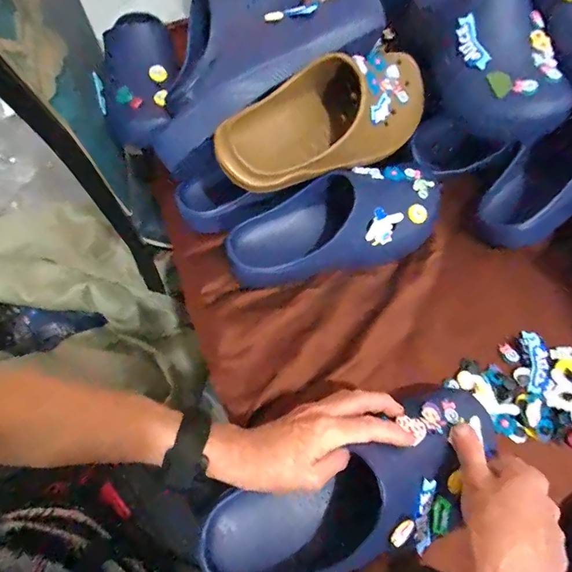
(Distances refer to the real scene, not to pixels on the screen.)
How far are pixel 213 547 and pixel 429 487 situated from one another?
7.44 inches

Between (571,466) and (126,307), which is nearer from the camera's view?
(571,466)

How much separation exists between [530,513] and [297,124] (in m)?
0.421

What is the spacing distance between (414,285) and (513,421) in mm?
183

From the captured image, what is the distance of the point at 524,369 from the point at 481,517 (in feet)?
0.765

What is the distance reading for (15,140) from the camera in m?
1.329

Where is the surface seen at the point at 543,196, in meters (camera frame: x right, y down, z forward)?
(0.315, -0.109, 0.477)

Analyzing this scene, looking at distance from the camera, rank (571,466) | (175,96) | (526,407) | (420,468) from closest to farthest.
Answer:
(420,468), (526,407), (571,466), (175,96)

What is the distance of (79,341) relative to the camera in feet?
3.033

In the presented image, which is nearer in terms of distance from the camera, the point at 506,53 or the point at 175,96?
the point at 506,53

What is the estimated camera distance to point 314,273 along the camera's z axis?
1.639 feet

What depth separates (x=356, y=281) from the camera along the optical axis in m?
0.496

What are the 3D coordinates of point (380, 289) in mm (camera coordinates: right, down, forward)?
(119, 4, 490)

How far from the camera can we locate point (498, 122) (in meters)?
0.481

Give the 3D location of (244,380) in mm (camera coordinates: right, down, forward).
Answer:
(-46, 105, 431)

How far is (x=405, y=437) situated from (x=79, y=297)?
83.3 cm

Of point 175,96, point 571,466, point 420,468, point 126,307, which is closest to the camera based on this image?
point 420,468

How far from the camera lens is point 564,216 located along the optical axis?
18.81 inches

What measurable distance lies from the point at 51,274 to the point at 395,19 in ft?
3.056

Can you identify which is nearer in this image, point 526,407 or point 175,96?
point 526,407

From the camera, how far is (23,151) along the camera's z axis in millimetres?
1330

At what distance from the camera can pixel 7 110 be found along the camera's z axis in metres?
1.425

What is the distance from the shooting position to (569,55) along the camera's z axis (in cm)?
43.3
